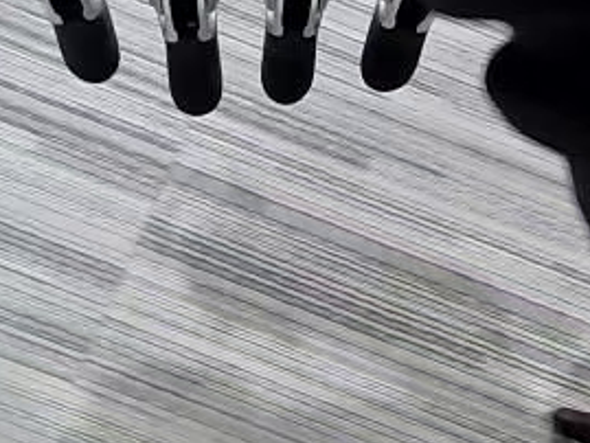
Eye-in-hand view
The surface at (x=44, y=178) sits 22.2 inches from the camera.
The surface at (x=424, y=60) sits 27.1 inches from the camera.
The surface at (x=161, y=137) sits 23.7 inches from the camera.
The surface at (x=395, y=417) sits 22.5 inches from the camera.
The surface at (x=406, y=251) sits 24.5 inches from the camera.
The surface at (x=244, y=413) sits 21.5 inches from the camera.
